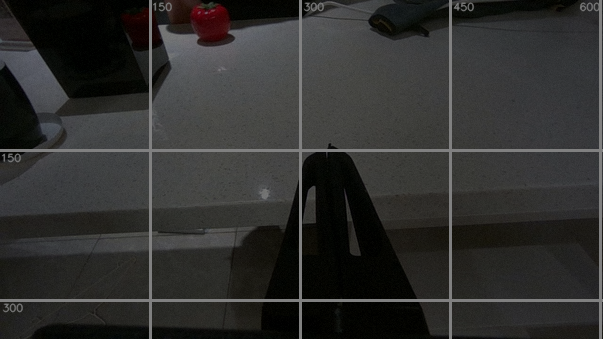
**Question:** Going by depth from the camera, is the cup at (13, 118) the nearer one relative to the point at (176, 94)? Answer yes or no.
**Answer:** yes

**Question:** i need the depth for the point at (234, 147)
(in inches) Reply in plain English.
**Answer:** Seen from the camera, the point at (234, 147) lies at a depth of 14.3 inches.

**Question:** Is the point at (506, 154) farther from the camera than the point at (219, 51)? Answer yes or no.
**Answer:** no

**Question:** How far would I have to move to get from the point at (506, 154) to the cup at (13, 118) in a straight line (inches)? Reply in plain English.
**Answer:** Between the point at (506, 154) and the cup at (13, 118), the distance is 22.4 inches.

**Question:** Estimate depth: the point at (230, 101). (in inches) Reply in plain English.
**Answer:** The point at (230, 101) is at a depth of 17.5 inches.

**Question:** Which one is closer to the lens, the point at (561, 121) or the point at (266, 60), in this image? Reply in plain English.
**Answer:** Of the point at (561, 121) and the point at (266, 60), the shallower in depth is the point at (561, 121).

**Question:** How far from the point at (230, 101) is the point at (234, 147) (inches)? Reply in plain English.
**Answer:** The point at (234, 147) and the point at (230, 101) sit about 4.4 inches from each other.

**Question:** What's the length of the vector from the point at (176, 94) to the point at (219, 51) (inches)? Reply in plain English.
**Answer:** The direct distance between the point at (176, 94) and the point at (219, 51) works out to 6.3 inches.

